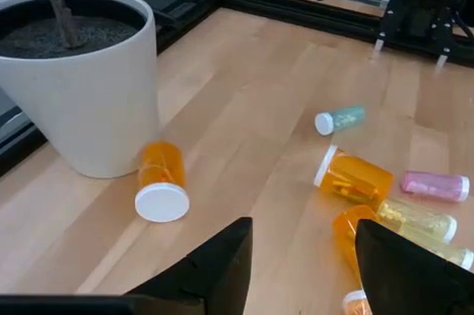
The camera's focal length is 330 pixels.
**With the camera turned upside down around its lens axis, which side of the orange bottle @ [161, 197] would the pink bottle @ [446, 186] be on, right or left?**
left

**If you pull the white pot @ [84, 94] toward the centre of the photo, on which side of it are you, right or left?**
right

**If you flipped this picture across its horizontal axis, on which side of the pink bottle @ [446, 186] would the orange bottle @ [161, 197] be: left or right?**
left

